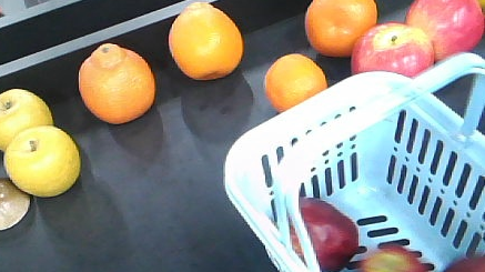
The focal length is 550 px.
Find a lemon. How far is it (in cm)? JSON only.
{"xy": [42, 158], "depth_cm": 62.2}
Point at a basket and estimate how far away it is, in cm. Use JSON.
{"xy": [377, 147], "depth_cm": 55.9}
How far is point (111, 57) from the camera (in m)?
0.671
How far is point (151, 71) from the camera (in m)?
0.715
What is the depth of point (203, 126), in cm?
70.6
